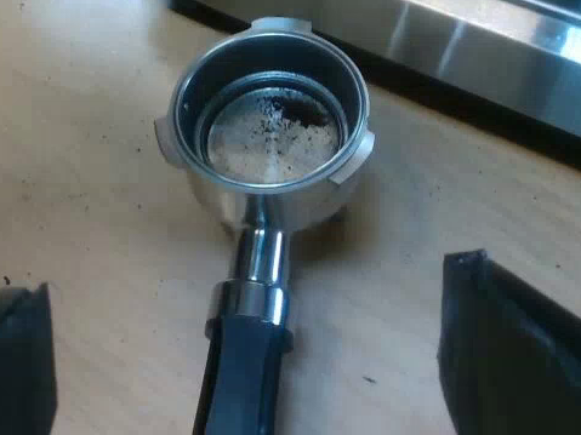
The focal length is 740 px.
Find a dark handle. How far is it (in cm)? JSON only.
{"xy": [238, 401], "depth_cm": 20.0}
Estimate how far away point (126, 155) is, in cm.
29.8
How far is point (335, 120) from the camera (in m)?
0.24
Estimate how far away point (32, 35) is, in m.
0.35
